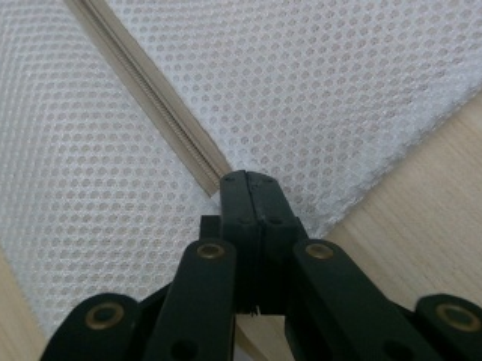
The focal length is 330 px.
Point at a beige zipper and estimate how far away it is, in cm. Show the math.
Position in the image: (155, 97)
Endpoints: (135, 100), (164, 78)
Size in pixels = sqrt((164 - 135)^2 + (100 - 78)^2) = 36 px
Physical size ≈ 1.4 cm
Depth = focal length * physical size / size in pixels = 330 * 1.4 / 36 = 12.8 cm
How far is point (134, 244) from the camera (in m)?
0.117
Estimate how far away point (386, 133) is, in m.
0.108
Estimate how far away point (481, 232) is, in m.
0.101
